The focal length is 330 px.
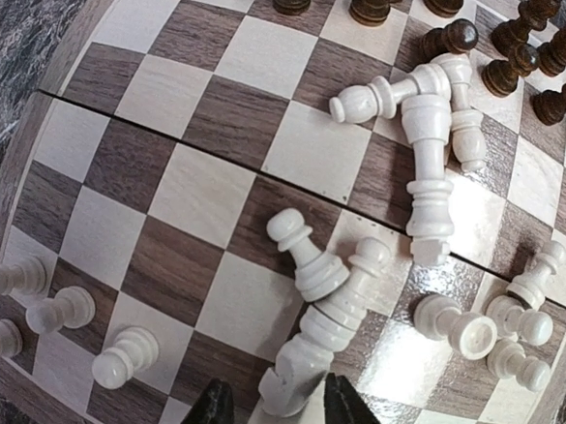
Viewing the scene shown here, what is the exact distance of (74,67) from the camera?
0.113 metres

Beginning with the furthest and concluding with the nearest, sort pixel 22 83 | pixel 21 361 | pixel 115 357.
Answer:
pixel 22 83 → pixel 21 361 → pixel 115 357

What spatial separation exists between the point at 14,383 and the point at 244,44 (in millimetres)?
180

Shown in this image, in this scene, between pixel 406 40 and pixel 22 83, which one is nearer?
pixel 406 40

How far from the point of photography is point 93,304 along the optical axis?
0.105m

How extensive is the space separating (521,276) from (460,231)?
0.031 meters

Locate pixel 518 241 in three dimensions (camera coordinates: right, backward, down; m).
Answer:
(0.094, -0.109, 0.011)

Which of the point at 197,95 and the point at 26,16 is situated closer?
the point at 197,95

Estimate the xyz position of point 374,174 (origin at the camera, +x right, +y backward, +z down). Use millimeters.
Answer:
(31, -111, -13)

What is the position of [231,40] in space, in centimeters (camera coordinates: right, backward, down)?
(-1.9, -11.5, -6.6)

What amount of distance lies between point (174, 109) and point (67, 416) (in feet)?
0.449

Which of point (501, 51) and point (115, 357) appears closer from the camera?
point (115, 357)

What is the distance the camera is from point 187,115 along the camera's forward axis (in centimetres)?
11.2

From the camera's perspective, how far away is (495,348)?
0.103 metres

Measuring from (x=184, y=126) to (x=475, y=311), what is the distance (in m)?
0.127

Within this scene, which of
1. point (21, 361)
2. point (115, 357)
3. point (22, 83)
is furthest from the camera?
point (22, 83)

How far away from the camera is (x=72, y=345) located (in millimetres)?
105

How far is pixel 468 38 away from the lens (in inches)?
3.46

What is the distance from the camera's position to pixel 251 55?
4.49 inches

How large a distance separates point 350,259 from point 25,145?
0.453 feet

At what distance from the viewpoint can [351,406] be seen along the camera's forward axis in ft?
0.236

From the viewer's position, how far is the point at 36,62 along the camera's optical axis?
0.141 meters

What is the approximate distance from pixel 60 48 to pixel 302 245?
0.136m
